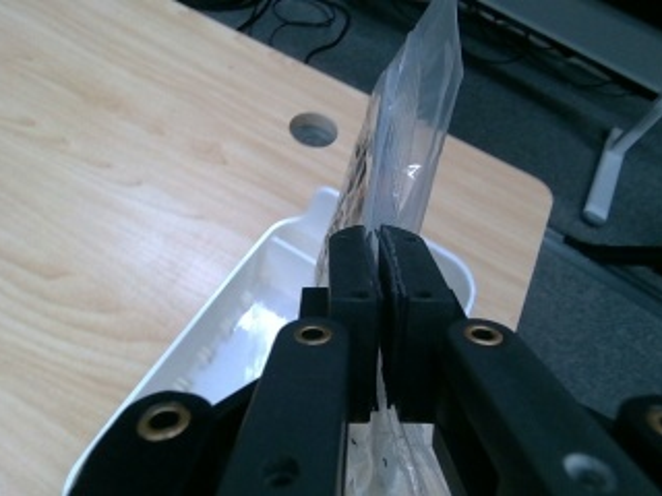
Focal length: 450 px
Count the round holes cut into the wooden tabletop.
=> One
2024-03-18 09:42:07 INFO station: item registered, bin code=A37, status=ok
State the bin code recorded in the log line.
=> A37
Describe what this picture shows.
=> A black robotic gripper holds a clear plastic package over a white container on a light wood table, with a dark carpeted floor and cables in the background.
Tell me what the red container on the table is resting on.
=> The container is white, and it rests on a wooden table.
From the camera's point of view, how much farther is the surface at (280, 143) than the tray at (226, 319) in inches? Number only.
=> 4.7
